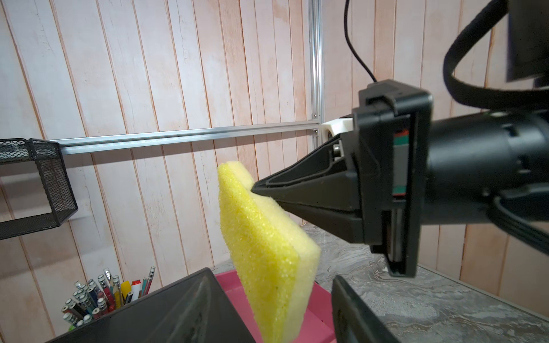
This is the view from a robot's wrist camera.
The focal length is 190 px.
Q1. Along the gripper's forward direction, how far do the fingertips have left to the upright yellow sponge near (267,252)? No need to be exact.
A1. 1 centimetre

